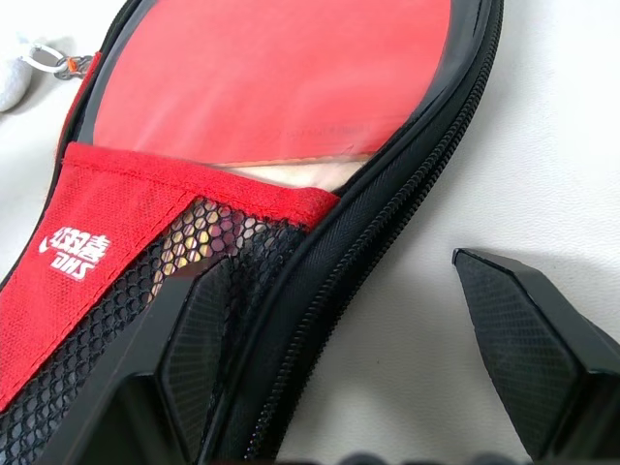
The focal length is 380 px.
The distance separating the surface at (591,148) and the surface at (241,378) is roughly 0.108 metres.
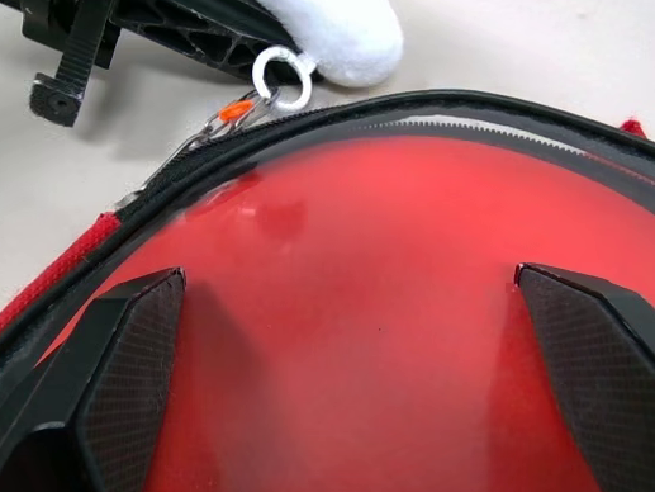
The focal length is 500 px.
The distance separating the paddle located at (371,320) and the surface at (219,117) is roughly 0.082 metres.
